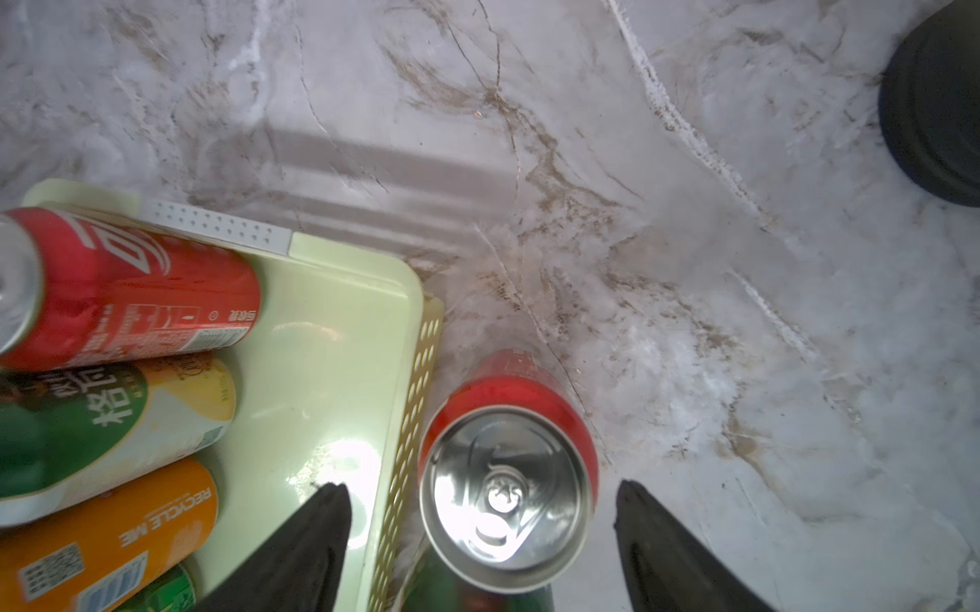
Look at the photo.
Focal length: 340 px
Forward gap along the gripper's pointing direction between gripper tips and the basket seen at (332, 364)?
12.8 cm

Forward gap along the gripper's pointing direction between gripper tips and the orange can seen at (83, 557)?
3.1 cm

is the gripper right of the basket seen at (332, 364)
yes

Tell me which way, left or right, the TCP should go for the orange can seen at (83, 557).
left

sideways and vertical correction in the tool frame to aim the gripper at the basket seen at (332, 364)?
10.4 cm to the left and 5.0 cm down

